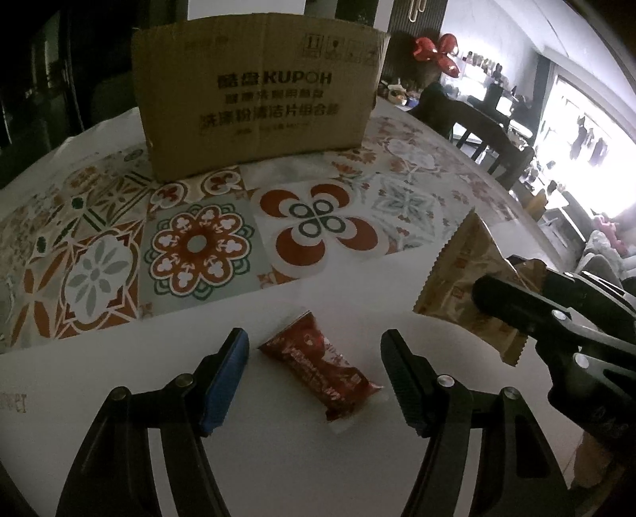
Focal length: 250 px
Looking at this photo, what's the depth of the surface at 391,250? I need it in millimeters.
171 millimeters.

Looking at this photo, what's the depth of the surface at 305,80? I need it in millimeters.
166 millimeters.

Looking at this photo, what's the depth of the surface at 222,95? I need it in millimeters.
147 millimeters.

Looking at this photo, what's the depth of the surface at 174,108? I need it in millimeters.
135 millimeters.

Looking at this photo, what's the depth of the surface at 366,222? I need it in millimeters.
185 millimeters.

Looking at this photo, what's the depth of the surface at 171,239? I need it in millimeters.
153 millimeters.

